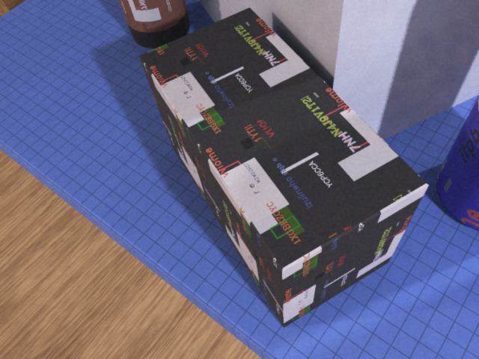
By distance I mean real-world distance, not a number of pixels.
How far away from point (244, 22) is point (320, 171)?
9.6 cm

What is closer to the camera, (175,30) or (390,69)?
(390,69)

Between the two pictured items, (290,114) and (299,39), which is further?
(299,39)

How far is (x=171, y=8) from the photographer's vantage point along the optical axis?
0.30 meters

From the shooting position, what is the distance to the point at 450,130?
259mm

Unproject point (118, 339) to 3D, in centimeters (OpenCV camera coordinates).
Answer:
(-30.6, 40.5, 108.5)

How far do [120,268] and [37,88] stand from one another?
0.95m

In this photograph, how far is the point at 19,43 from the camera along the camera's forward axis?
13.58 inches

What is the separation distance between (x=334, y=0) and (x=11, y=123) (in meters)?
0.24

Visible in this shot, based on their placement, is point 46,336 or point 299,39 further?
point 46,336

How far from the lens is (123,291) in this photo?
45.37 inches

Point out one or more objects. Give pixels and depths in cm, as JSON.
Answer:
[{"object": "box", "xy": [281, 161], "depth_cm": 16.6}]

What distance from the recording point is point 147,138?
0.28 meters

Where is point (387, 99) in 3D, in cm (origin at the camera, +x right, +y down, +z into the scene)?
(7.8, -4.3, 22.7)

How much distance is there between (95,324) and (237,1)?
3.422 feet

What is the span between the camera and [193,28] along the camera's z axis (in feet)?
1.10

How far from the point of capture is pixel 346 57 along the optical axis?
0.18 meters

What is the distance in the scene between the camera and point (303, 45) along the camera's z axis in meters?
0.21
